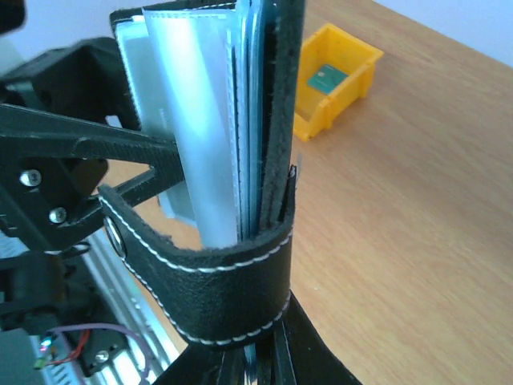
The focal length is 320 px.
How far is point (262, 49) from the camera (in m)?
0.05
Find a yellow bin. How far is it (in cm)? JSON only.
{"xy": [337, 62], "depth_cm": 57.6}
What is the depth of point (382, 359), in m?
0.39
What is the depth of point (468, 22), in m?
0.54
